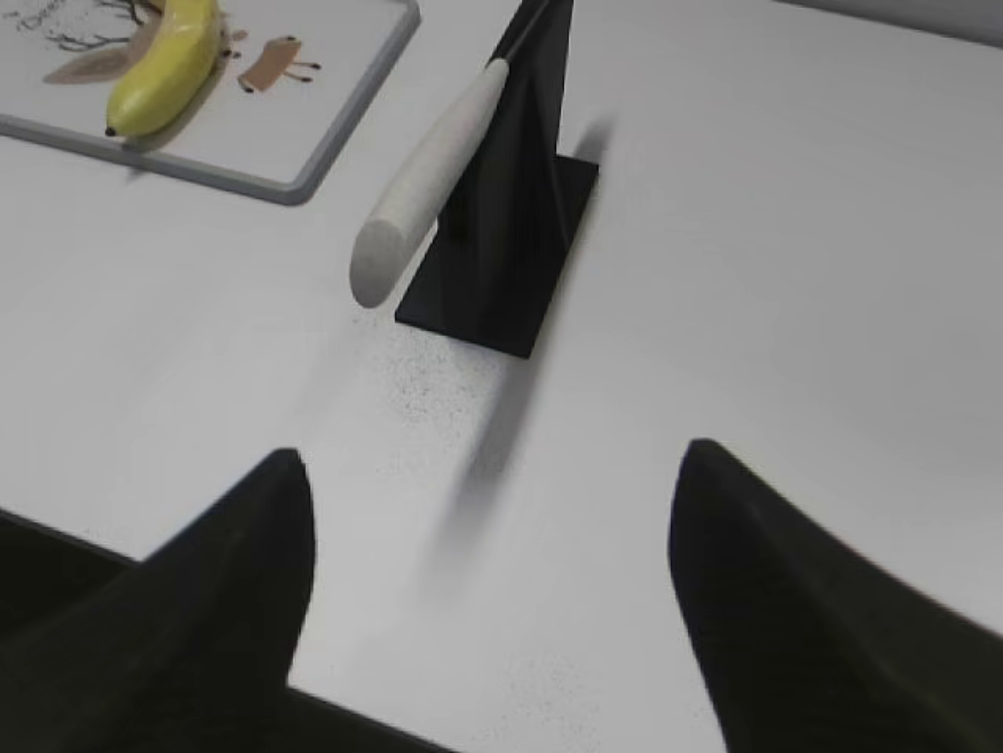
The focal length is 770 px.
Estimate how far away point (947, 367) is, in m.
0.411
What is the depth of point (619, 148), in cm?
50.4
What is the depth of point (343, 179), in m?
0.484
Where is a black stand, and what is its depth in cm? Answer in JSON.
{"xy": [489, 273], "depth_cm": 39.4}
